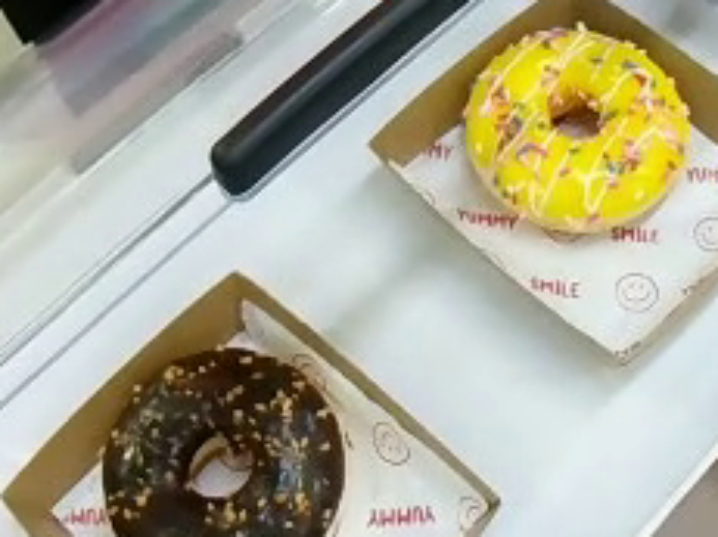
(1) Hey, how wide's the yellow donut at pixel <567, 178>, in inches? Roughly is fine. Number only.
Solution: 4
